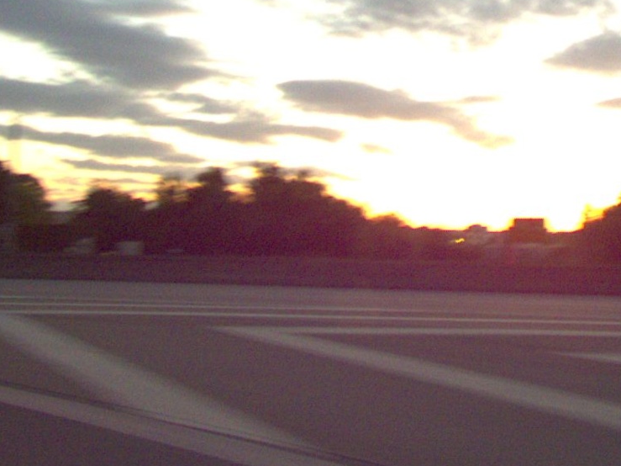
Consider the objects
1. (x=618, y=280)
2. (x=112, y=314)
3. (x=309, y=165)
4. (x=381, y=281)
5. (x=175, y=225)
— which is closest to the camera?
(x=112, y=314)

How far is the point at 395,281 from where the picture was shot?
26.2m

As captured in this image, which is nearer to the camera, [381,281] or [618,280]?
[618,280]

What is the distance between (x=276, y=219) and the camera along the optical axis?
69341 mm

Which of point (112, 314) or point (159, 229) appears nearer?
point (112, 314)

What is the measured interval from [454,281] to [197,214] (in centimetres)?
4994

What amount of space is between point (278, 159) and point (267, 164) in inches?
44.6

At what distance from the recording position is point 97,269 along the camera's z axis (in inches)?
1188

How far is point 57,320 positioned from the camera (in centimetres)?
1129

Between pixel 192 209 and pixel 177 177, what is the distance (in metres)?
9.97

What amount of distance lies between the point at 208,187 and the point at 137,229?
7658 millimetres

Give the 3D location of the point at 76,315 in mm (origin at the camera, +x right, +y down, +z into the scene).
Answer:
(-3048, 1049, 11738)

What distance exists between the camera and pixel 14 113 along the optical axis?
59759 millimetres

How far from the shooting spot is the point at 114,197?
7648 centimetres

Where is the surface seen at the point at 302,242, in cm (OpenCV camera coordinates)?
(-45, 74, 7010)

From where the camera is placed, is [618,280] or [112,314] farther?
[618,280]

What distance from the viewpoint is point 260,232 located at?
69176mm

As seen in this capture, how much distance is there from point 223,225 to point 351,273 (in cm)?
4383

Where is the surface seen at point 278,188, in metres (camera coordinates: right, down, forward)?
(-2.73, -4.01, 77.89)

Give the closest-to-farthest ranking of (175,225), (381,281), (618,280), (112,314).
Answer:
(112,314)
(618,280)
(381,281)
(175,225)

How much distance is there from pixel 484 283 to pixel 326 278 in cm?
509

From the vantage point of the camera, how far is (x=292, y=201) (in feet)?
236

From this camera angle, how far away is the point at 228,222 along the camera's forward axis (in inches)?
2709
